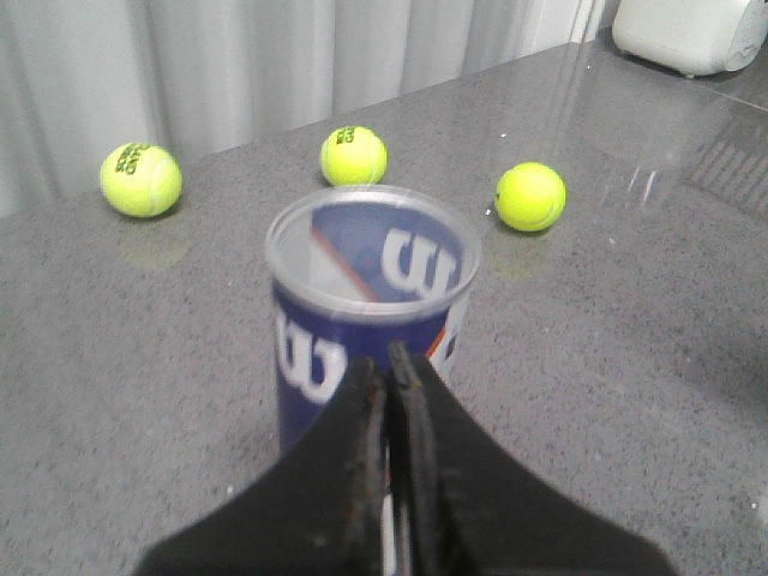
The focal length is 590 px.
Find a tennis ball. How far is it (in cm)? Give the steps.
Location: (139, 177)
Edge pixels: (141, 143), (141, 216)
Size in the image = 216 - 143 = 73 px
Actual size ≈ 6.3 cm
Distance from the camera = focal length × actual size / size in the image = 590 × 6.3 / 73 = 50.9 cm
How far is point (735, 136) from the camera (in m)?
0.830
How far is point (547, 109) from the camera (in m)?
0.832
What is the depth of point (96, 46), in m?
0.496
